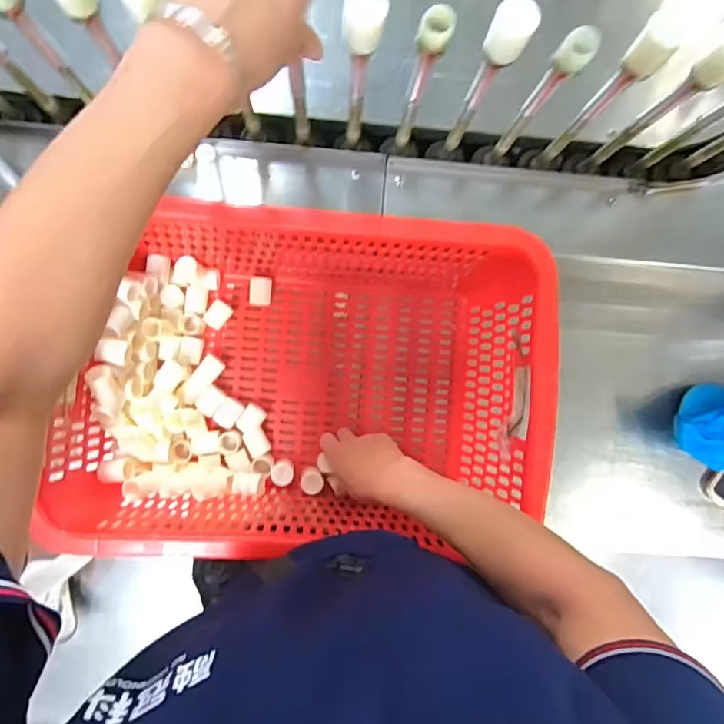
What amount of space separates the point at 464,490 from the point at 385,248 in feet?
0.862

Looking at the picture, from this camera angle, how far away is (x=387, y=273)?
0.662m

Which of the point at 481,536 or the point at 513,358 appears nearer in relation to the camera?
the point at 481,536

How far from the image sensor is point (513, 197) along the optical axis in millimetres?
556

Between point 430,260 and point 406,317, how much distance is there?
0.139m

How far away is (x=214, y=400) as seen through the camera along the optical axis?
674 mm

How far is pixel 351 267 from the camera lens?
25.50 inches

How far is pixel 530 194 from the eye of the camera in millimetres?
554

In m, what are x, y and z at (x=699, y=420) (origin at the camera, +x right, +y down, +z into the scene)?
(0.428, 0.073, 0.681)

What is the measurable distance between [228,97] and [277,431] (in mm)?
481

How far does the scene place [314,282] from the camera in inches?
27.39

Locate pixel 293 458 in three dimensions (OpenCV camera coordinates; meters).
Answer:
(-0.091, 0.128, 0.696)

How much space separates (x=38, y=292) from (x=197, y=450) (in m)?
0.443

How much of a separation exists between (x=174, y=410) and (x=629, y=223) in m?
0.573

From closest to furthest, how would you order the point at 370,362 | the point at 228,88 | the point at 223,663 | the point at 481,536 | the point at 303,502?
the point at 223,663 → the point at 228,88 → the point at 481,536 → the point at 303,502 → the point at 370,362

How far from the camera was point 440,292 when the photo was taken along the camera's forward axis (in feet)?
2.320

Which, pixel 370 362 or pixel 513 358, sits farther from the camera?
pixel 370 362

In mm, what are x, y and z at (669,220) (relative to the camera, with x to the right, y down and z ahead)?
(346, -160, 600)

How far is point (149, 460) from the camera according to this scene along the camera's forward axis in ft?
2.061

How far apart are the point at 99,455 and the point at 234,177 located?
359 millimetres

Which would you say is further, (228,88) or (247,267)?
(247,267)

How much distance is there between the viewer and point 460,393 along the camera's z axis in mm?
705

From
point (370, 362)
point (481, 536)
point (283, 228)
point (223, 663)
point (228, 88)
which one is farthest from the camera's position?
point (370, 362)
